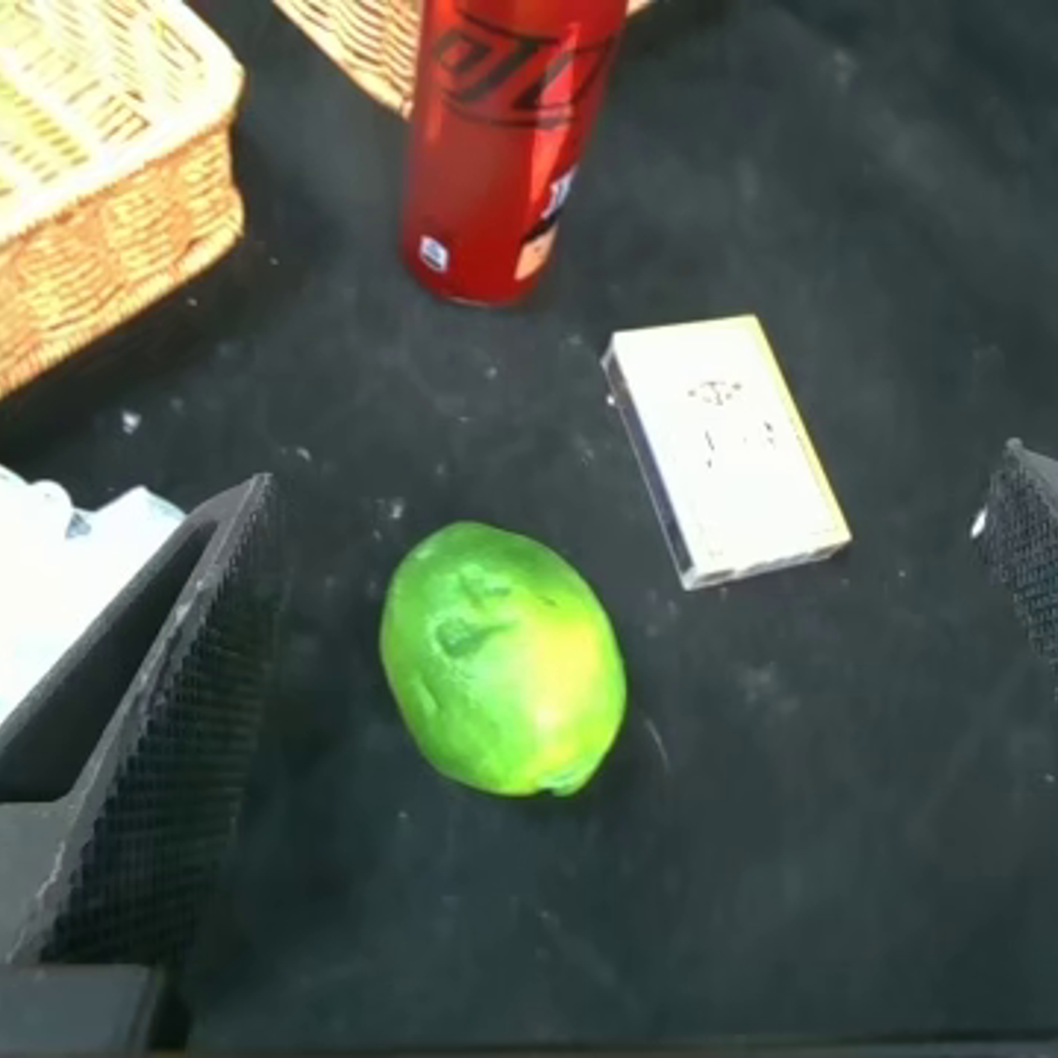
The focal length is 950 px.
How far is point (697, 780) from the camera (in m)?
0.309
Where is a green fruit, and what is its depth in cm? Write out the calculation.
Location: (504, 665)
Edges: (502, 533), (502, 792)
Apparent size = 792 - 533 = 259 px
Physical size ≈ 7.1 cm
Distance from the camera = focal length · physical size / apparent size = 950 · 7.1 / 259 = 26.0 cm
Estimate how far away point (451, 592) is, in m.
0.257
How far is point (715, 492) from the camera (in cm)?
33.6
